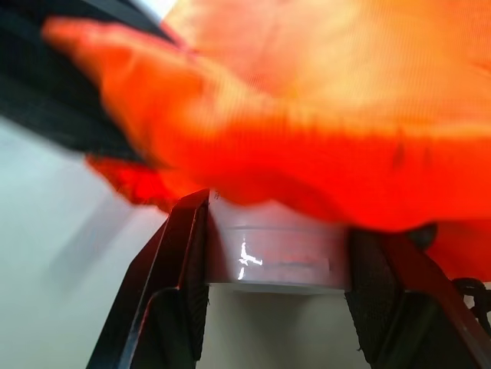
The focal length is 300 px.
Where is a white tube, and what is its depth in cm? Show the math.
Pixel: (277, 257)
Edges: (209, 237), (348, 263)
Span in pixels = √((348 - 209)² + (263 - 237)²) = 141 px
Physical span ≈ 3.5 cm
Distance = focal length × physical span / span in pixels = 300 × 3.5 / 141 = 7.4 cm
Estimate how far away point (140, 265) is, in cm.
6.4
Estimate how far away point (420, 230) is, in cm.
7.1
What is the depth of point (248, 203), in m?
0.08
